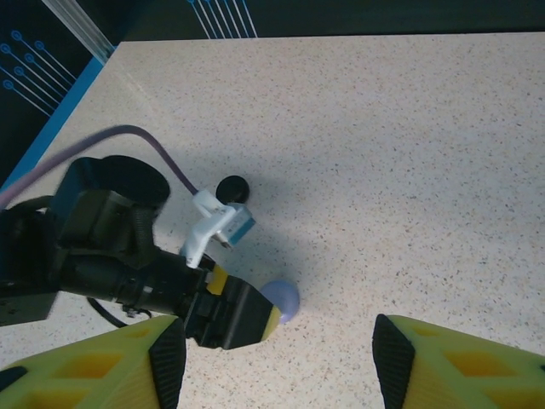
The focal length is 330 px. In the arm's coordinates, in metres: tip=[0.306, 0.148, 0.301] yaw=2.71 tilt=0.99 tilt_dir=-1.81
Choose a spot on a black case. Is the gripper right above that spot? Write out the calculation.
Black case: at (231, 187)
Where the gripper would land: (359, 374)
Error right in the image ≈ -0.146 m
Error up in the image ≈ 0.239 m
Image right, in the arm's axes = (cos(yaw), sin(yaw)) = (cos(2.71), sin(2.71)) = (-0.908, 0.418)
Image up, in the arm's axes = (-sin(yaw), cos(yaw)) = (-0.418, -0.908)
Move = error right × image right + error up × image up = -0.146 × (-0.908, 0.418) + 0.239 × (-0.418, -0.908) = (0.033, -0.278) m
New position = tip + move = (0.306, 0.148) + (0.033, -0.278) = (0.339, -0.130) m
Length of the move = √(0.033² + (-0.278)²) = 0.280 m
Lined up (within 0.02 m)? 0.280 ≥ 0.02, so no
